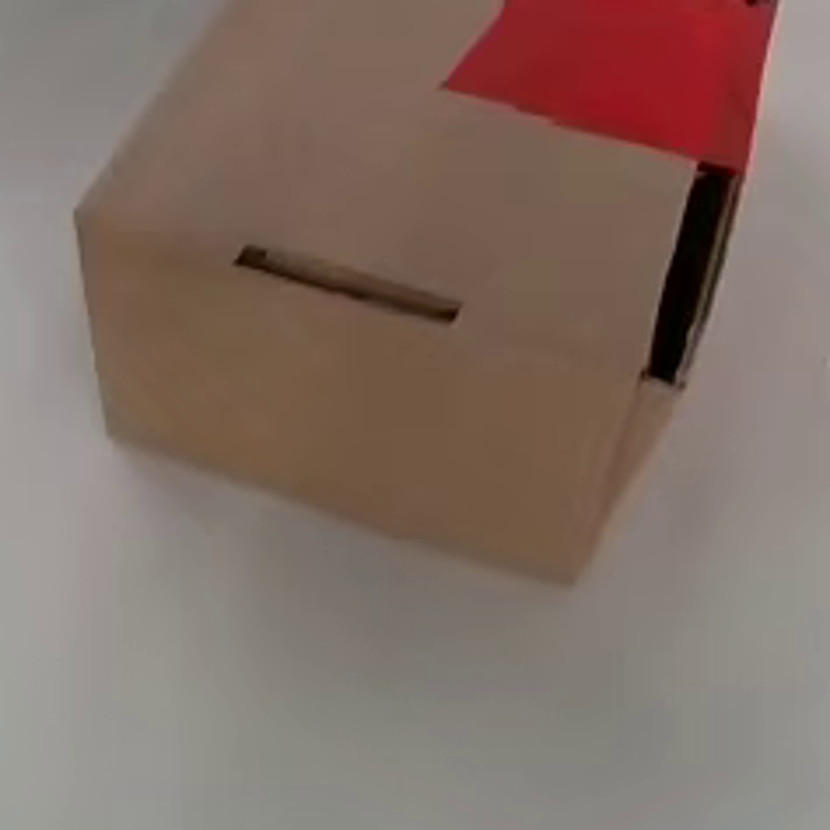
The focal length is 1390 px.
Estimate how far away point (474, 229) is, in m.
0.218
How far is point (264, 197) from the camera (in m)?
0.220
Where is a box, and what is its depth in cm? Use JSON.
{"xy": [400, 243], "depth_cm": 21.6}
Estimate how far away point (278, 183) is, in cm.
22.3
